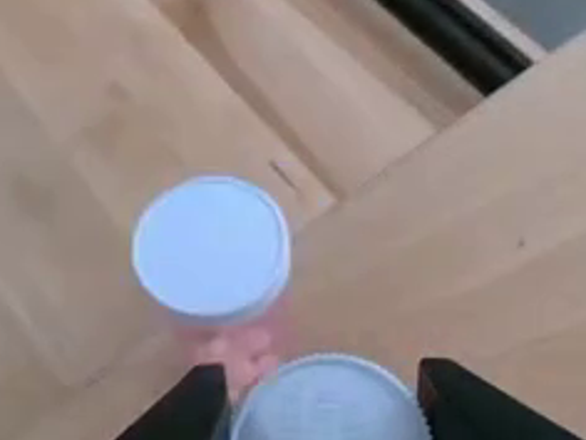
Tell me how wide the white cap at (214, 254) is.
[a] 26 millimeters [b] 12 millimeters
[a]

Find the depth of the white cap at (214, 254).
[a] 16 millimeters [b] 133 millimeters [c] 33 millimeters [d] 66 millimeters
[b]

